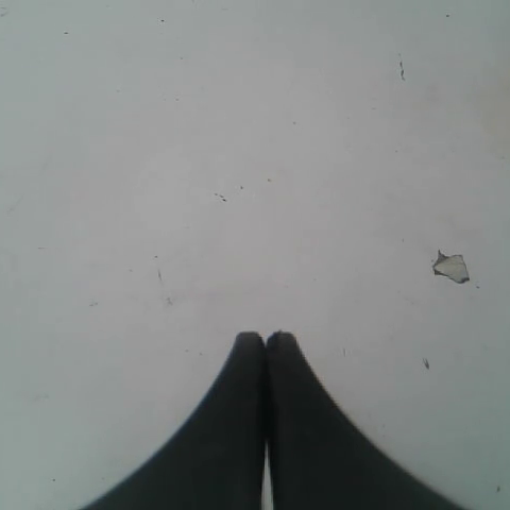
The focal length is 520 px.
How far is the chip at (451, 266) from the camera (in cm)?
27.5
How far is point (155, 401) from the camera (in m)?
0.220
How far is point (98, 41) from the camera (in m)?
0.401
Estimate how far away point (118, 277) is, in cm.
26.0
